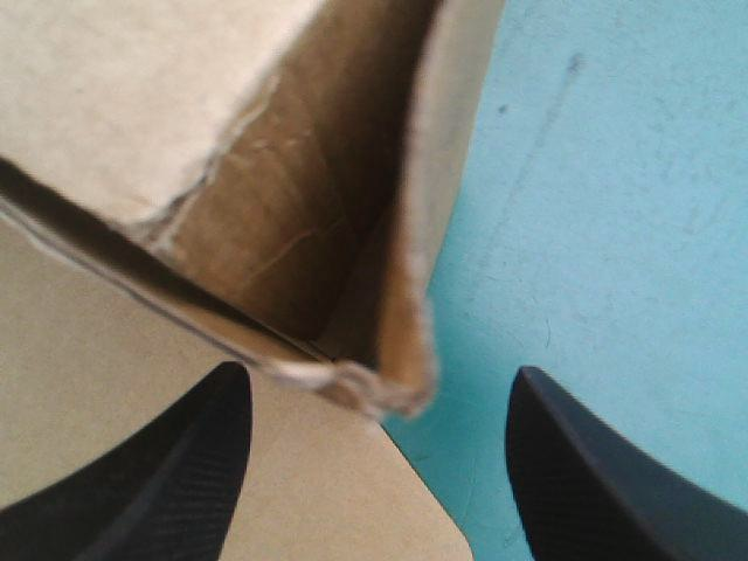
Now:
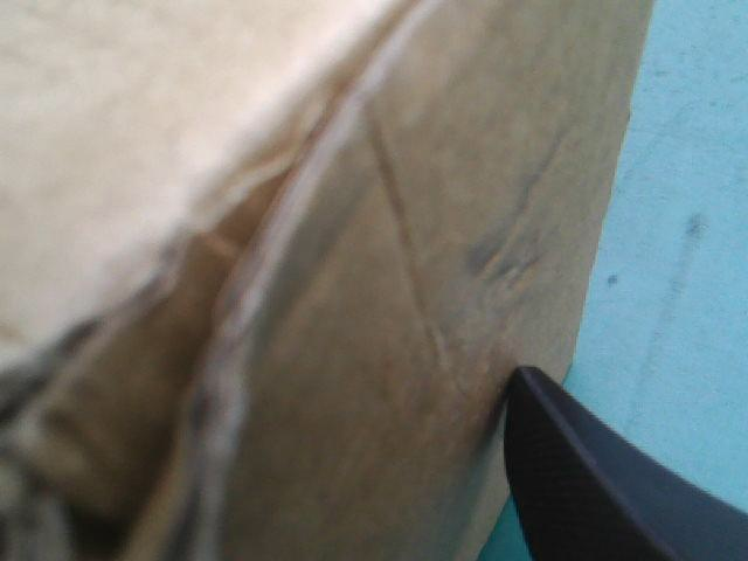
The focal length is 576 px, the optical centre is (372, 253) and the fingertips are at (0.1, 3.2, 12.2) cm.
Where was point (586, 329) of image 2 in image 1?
[476, 151]
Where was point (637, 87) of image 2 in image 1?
out of view
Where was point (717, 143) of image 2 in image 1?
out of view
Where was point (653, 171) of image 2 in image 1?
[550, 9]
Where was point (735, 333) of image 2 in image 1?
[590, 157]
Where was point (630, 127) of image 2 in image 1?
out of view
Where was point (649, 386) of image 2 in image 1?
[518, 197]
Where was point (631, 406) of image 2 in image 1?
[502, 211]
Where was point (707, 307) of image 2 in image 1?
[572, 135]
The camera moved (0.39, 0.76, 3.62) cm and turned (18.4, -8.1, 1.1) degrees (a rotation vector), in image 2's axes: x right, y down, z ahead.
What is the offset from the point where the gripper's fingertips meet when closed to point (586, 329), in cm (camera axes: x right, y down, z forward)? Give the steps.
Same point in image 1: (476, 151)
Lens distortion: small, but the parallax is too slight for a reliable depth
Depth by eye: about 21.3 cm
Right of the camera = (x - centre x) * depth / focal length = (586 - 372) * 21.3 / 576 = 7.9 cm
Down from the camera = (y - centre y) * depth / focal length = (329 - 253) * 21.3 / 576 = 2.8 cm
Offset = (right, down, depth) - fingertips = (7.9, 2.8, 21.3) - (0.1, 3.2, 12.2) = (7.8, -0.4, 9.1) cm
Between the fingers? no
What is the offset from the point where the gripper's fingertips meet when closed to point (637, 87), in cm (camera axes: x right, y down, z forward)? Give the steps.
Same point in image 1: out of view, so can't triangulate
Depth by eye: about 25.1 cm
Right of the camera: about 11.4 cm
Down from the camera: about -7.2 cm
Offset = (right, down, depth) - fingertips = (11.4, -7.2, 25.1) - (0.1, 3.2, 12.2) = (11.3, -10.4, 12.9) cm
Between the fingers? no
